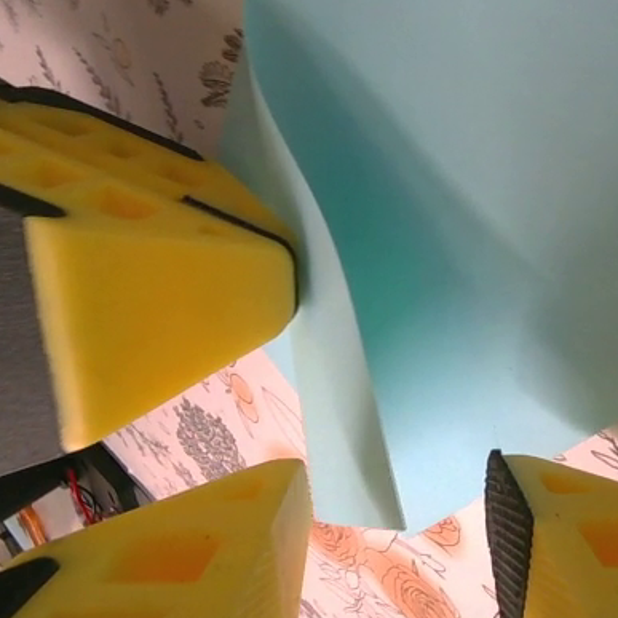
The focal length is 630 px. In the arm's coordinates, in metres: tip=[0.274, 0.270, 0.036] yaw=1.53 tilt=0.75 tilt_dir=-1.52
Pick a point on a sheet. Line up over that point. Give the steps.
Sheet: at (598, 103)
Going straight down, the gripper lands at: (503, 391)
Offset right in the picture: about 0.010 m
Offset up in the picture: about 0.054 m
Picture right, in the arm's axes = (cos(yaw), sin(yaw)) = (cos(1.53), sin(1.53)) = (0.041, 0.999)
Picture up, in the arm's axes = (-sin(yaw), cos(yaw)) = (-0.999, 0.041)
Move = offset right * picture right + offset up * picture up = 0.010 * (0.041, 0.999) + 0.054 * (-0.999, 0.041) = (-0.054, 0.012) m
Goal = tip + move = (0.274, 0.270) + (-0.054, 0.012) = (0.220, 0.282) m
Length of the move = sqrt((-0.054)^2 + 0.012^2) = 0.055 m
Already lined up (within 0.02 m)? 0.055 >= 0.02, so no
